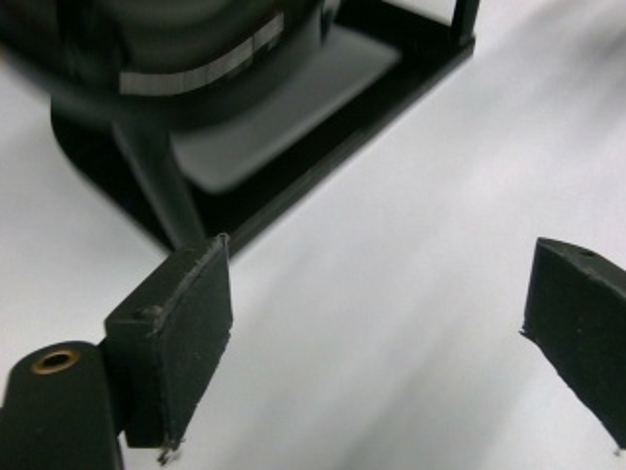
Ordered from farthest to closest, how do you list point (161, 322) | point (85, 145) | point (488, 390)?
point (85, 145) > point (488, 390) > point (161, 322)

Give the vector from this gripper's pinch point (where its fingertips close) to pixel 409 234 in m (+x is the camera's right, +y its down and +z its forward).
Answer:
(0.035, -0.008, 0.115)

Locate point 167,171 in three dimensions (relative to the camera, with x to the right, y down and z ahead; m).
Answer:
(-0.058, -0.026, 0.175)

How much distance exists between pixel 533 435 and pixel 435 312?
0.065 metres

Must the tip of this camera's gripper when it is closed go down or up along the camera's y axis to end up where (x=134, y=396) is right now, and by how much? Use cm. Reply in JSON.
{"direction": "down", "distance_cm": 1.8}

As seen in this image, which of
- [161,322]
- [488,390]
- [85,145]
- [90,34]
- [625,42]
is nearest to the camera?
[161,322]

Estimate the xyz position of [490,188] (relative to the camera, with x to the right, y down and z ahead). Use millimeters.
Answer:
(103, -27, 240)

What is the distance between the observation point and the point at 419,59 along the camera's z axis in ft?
0.966

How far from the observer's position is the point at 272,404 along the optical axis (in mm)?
184

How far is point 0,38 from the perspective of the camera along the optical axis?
0.151 meters

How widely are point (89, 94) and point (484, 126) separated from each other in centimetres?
22.5

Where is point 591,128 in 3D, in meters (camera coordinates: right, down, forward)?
(0.183, -0.070, 0.264)

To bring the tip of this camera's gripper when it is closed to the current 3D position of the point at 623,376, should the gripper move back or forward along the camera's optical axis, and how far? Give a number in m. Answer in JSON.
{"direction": "back", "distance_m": 0.044}

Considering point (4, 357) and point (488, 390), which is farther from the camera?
point (4, 357)

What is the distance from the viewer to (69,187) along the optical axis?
261 millimetres

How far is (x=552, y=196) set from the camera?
0.234 m

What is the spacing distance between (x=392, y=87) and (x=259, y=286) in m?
0.160

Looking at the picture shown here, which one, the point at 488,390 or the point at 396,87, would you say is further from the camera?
the point at 396,87

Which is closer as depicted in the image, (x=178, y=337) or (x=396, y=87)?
(x=178, y=337)

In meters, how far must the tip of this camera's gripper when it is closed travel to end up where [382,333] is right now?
0.095

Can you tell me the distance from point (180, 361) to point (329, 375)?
0.414ft

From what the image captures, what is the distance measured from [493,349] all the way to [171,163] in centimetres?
16.3

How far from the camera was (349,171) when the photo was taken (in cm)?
25.5

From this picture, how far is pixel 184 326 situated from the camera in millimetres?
76

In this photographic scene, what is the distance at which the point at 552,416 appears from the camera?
17.1 cm

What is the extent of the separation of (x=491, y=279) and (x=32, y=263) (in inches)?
9.42

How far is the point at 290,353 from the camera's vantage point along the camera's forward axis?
0.643 ft
